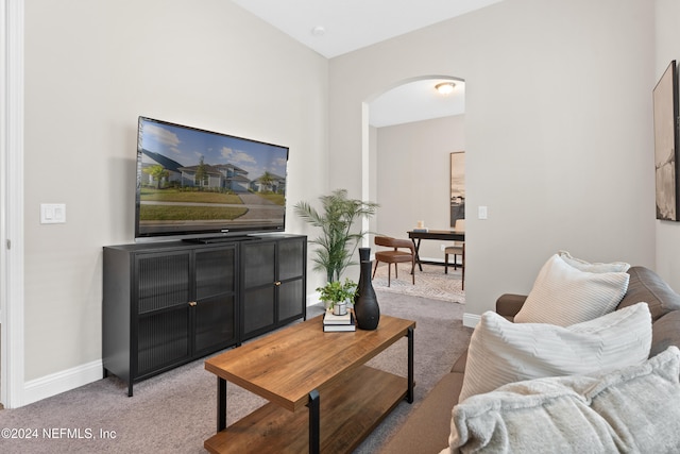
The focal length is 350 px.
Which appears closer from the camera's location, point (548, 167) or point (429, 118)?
point (548, 167)

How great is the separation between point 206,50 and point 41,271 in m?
2.09

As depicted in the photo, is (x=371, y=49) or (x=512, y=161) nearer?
(x=512, y=161)

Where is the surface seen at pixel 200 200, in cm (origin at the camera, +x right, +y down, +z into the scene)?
(-109, -21, 271)

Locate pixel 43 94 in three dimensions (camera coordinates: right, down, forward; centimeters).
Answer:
(-177, -79, 207)

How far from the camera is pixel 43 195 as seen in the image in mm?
2088

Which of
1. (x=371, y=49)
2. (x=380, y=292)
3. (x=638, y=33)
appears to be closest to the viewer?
(x=638, y=33)

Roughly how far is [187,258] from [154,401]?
88 centimetres

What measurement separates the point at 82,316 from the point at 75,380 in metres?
0.40

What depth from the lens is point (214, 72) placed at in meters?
3.04

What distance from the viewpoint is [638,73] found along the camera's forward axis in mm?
2586

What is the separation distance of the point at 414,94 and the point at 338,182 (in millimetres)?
2266

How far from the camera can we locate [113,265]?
2.26 m

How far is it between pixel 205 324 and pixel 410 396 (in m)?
1.51

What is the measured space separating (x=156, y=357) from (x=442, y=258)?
5694 millimetres

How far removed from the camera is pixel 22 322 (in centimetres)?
201

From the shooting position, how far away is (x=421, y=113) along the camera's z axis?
6.52 m

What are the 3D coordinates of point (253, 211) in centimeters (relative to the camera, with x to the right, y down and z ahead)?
(-79, -15, 318)

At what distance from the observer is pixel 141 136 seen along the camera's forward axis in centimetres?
230

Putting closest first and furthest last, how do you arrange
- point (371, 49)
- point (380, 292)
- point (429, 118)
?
point (371, 49) → point (380, 292) → point (429, 118)

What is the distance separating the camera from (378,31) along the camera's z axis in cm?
365

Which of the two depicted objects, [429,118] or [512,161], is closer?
[512,161]

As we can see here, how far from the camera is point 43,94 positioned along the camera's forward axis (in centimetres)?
207
